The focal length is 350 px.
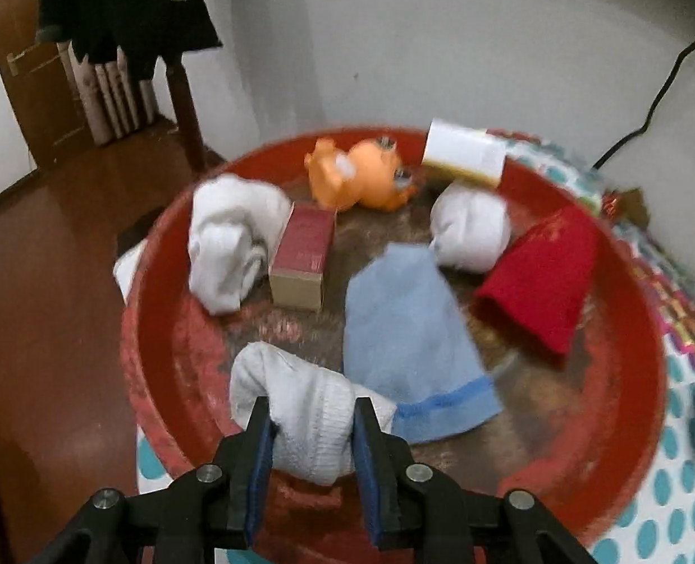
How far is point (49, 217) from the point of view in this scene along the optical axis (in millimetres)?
1357

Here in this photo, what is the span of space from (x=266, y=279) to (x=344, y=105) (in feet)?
1.883

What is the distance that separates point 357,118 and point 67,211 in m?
1.669

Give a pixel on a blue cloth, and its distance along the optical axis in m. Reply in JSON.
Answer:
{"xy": [404, 332], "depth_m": 0.145}

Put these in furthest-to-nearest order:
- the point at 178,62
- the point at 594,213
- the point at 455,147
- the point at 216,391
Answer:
1. the point at 178,62
2. the point at 594,213
3. the point at 455,147
4. the point at 216,391

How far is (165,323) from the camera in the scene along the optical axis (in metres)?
0.167

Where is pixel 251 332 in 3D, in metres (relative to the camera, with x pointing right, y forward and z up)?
(-0.052, 0.181, -0.027)

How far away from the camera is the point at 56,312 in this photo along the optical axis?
3.112 ft

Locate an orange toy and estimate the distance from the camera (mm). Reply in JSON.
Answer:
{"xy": [360, 171], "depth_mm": 231}

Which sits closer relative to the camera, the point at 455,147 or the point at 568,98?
the point at 455,147

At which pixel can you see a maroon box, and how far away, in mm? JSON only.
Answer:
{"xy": [306, 254], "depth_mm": 181}

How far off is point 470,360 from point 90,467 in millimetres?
975

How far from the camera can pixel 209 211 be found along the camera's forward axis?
0.573ft

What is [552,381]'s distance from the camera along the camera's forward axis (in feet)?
0.546

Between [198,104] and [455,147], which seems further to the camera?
[198,104]

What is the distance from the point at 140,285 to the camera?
0.152m

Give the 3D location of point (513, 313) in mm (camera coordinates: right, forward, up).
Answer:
(89, 170, -15)

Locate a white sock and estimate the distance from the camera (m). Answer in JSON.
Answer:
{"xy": [309, 416], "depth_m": 0.105}

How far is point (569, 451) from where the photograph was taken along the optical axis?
0.137 meters

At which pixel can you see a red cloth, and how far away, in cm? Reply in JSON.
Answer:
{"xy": [539, 280], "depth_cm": 17.2}

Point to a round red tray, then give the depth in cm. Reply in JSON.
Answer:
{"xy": [146, 332], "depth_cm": 14.3}

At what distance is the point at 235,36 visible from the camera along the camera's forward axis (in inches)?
31.51

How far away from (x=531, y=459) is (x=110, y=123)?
8.730 ft
